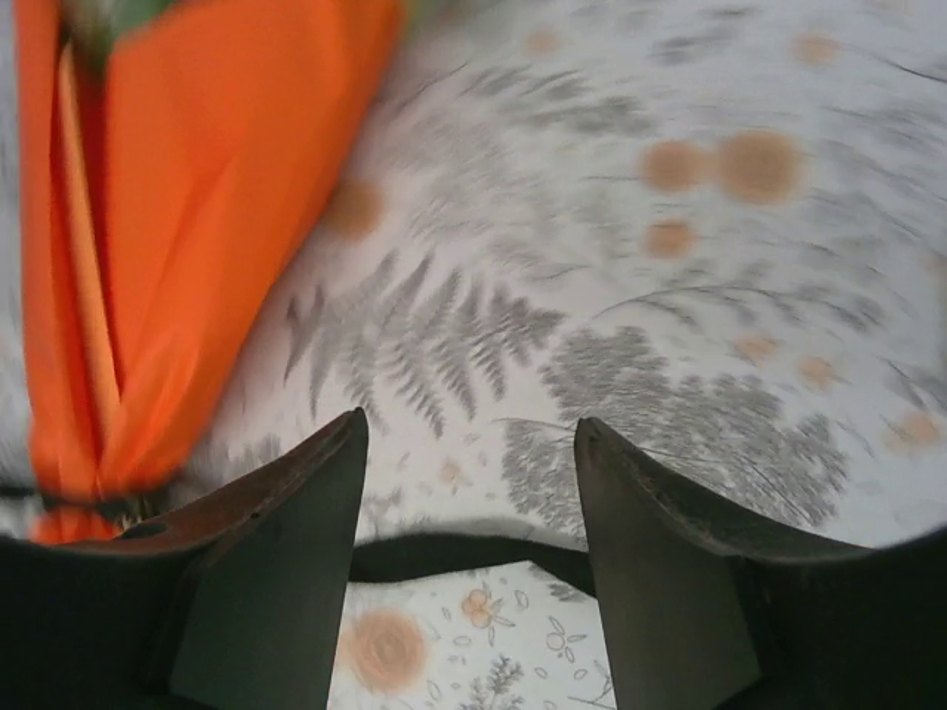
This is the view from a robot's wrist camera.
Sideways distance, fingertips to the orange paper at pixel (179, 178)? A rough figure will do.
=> 158 mm to the left
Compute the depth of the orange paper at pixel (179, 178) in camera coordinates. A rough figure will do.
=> ~308 mm
